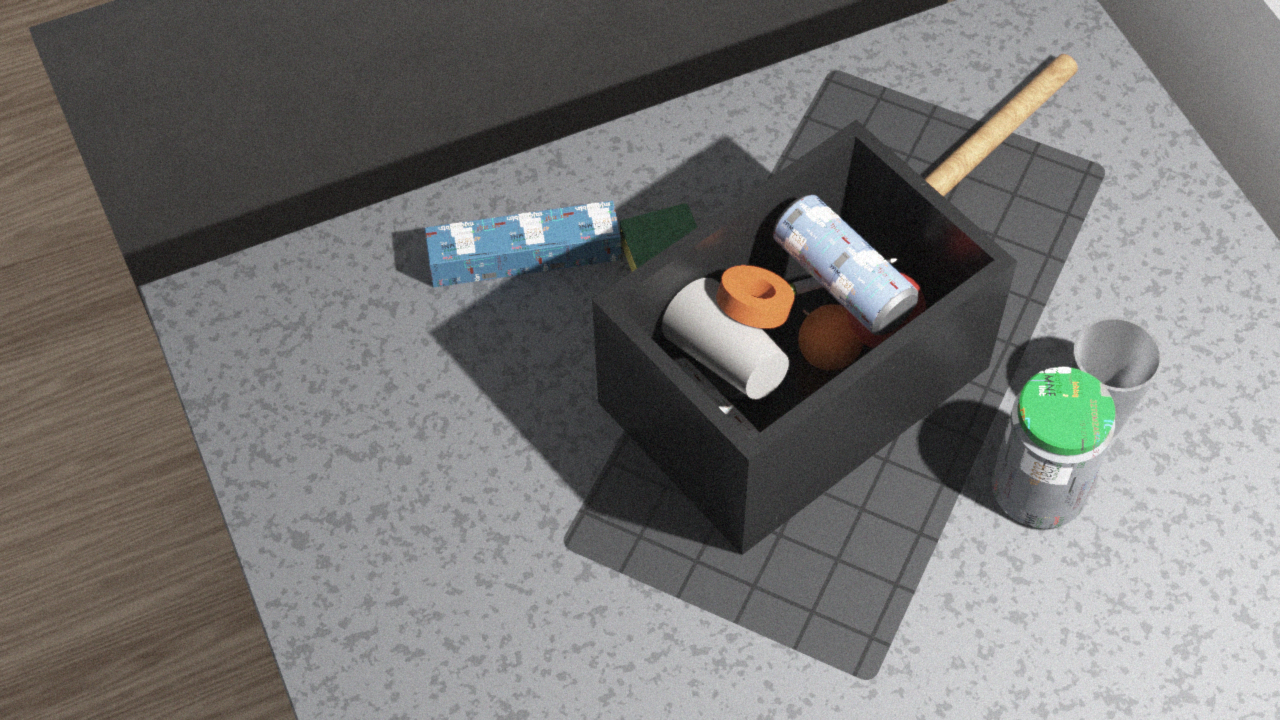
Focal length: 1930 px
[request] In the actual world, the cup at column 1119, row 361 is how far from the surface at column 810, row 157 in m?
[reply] About 0.33 metres
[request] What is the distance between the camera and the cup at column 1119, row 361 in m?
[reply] About 1.72 metres
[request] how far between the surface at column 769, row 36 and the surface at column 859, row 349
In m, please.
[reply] About 0.66 metres
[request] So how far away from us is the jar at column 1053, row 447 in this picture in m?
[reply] About 1.57 metres
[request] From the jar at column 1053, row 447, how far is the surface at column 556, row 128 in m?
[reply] About 0.88 metres
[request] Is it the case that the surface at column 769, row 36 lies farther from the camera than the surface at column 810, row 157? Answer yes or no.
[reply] Yes
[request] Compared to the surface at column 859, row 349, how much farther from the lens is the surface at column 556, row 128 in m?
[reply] About 0.52 metres
